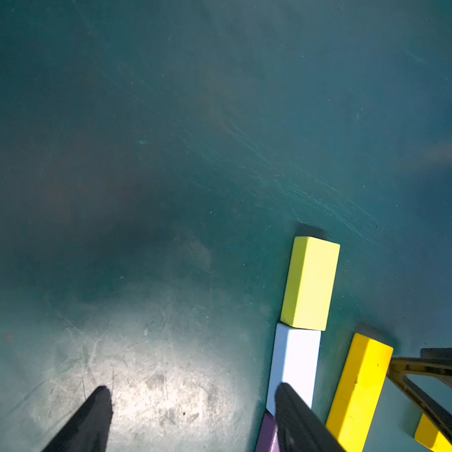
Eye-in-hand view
Q1. Should the TCP slide left or right to align with the light-blue block at column 293, row 360?
a: right
b: left
A1. a

Q2. what's the forward distance to the light-blue block at column 293, row 360 from the fingertips along the gripper's axis
a: 22 cm
b: 11 cm
c: 6 cm
d: 42 cm
A2. c

